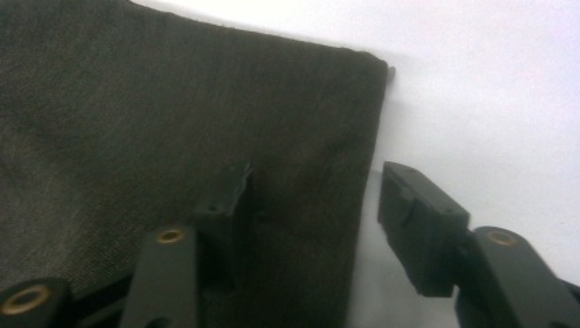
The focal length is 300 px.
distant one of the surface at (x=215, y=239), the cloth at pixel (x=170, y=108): cloth at pixel (x=170, y=108)
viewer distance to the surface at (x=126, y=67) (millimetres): 151
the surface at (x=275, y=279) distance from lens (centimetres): 9.7
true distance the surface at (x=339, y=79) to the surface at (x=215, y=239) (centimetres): 7.5
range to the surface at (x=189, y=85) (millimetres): 136
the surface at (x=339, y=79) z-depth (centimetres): 11.4
